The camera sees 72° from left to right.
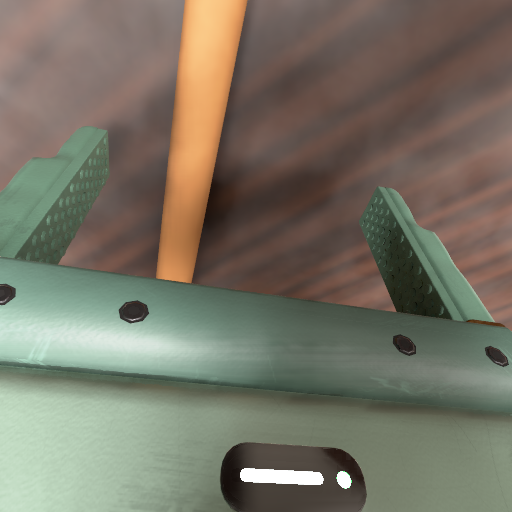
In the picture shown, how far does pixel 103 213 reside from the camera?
18.1 centimetres

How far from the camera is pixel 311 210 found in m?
0.184

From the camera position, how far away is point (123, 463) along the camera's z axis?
42 mm

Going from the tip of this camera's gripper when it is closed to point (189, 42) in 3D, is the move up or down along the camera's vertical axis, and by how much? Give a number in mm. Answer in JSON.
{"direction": "up", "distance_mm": 39}

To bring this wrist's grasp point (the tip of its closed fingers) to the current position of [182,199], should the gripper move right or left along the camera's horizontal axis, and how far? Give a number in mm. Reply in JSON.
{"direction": "left", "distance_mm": 28}

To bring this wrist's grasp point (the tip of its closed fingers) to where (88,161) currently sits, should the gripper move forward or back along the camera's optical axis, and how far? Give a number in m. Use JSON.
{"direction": "back", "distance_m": 0.032}

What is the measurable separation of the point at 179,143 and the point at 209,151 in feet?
0.040

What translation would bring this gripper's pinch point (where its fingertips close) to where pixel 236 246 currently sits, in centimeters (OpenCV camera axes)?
(-0.7, 2.7, 4.9)

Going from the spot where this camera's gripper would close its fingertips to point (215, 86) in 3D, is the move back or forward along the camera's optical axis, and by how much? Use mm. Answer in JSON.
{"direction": "back", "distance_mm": 24}

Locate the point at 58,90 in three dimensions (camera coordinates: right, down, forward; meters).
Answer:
(-0.079, -0.067, 0.142)

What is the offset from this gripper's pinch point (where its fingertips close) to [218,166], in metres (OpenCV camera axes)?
(-0.014, -0.010, 0.016)

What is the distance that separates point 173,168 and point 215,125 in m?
0.026

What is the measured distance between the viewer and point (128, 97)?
14.4cm

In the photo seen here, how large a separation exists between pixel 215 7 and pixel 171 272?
0.117 m

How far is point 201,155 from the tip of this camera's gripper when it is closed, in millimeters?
21

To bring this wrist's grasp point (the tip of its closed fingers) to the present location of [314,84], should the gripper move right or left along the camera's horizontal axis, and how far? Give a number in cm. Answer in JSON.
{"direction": "right", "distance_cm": 2.8}

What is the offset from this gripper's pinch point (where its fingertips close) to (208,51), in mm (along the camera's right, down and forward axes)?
(-12, -36, -32)

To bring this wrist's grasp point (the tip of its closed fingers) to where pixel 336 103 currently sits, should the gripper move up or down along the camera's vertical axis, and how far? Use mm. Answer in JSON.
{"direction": "up", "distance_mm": 32}

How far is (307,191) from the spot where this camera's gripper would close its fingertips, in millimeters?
40

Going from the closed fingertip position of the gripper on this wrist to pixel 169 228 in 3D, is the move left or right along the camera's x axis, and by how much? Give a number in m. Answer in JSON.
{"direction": "left", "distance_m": 0.037}
